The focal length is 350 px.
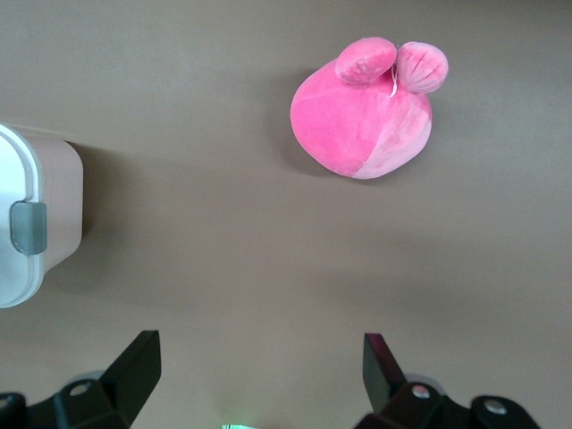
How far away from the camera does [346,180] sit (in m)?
0.55

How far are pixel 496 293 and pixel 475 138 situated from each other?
10.52 inches

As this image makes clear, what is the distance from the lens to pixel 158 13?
0.50 meters

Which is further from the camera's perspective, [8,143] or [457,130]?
[457,130]

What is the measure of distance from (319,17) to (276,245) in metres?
0.35

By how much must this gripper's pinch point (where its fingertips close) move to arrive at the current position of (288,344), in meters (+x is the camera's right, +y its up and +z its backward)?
(0.011, -0.171, -0.454)

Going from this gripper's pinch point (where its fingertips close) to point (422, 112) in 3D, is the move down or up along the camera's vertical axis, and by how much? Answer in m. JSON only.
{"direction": "up", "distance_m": 0.181}

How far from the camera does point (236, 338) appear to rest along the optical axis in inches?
24.30

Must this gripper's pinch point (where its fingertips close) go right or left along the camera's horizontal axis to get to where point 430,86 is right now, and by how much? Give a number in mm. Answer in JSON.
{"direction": "right", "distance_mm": 154}

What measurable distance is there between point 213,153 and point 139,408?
450 millimetres

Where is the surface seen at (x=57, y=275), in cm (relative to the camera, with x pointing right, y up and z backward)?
(-40.1, -10.4, -59.6)

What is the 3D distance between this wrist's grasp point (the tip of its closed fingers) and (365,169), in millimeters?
316

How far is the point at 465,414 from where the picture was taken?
101mm

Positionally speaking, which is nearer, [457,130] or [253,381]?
[457,130]

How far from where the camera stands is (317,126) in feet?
1.40

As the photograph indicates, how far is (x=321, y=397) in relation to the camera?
64.2cm

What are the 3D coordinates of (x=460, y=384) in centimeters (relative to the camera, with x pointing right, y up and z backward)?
(31.7, -31.1, -63.0)

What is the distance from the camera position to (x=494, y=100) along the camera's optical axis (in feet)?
1.70

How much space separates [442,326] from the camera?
604 millimetres

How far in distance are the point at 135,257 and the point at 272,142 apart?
0.30m

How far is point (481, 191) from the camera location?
0.55m

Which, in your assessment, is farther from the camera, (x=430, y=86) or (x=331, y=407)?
(x=331, y=407)

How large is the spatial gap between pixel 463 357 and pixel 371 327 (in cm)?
17.9

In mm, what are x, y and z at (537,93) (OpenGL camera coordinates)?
(374, 184, -514)

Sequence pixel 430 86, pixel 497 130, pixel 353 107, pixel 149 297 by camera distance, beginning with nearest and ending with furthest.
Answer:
pixel 430 86 → pixel 353 107 → pixel 497 130 → pixel 149 297

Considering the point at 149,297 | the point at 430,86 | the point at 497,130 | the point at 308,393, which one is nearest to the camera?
the point at 430,86

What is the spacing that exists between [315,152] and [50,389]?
0.67 meters
